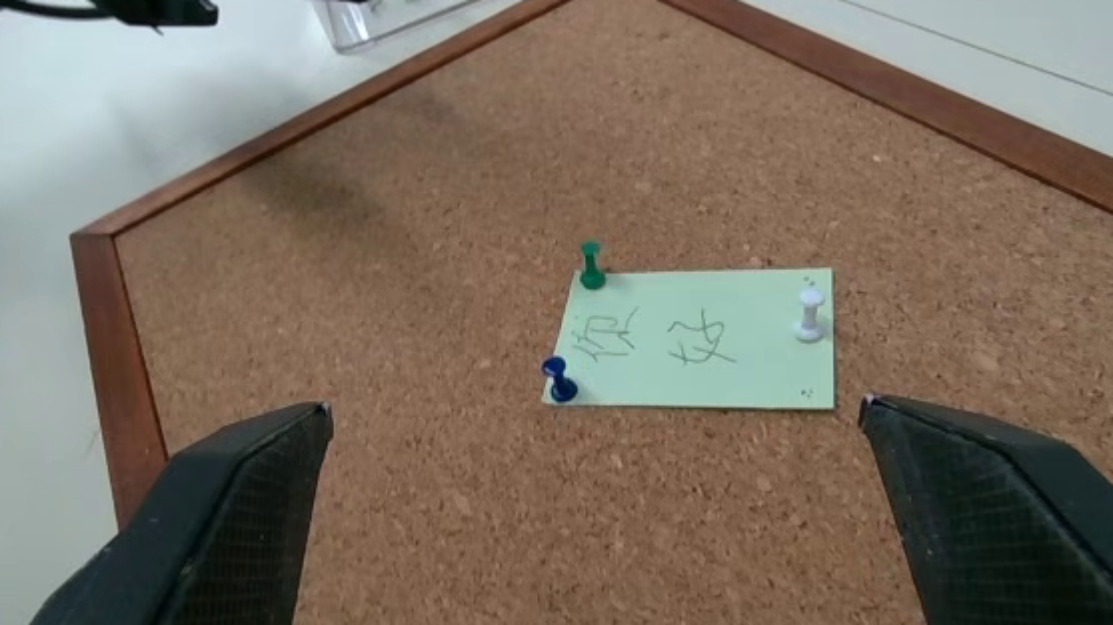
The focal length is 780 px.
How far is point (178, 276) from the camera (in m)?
0.308
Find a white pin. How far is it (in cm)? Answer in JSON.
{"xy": [810, 310], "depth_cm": 20.5}
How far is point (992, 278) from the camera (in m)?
0.208
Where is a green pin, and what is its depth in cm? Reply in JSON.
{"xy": [588, 260], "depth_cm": 23.8}
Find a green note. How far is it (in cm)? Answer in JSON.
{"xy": [700, 338], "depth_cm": 21.9}
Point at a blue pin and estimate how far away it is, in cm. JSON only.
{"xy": [560, 384], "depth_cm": 21.5}
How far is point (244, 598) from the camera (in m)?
0.072
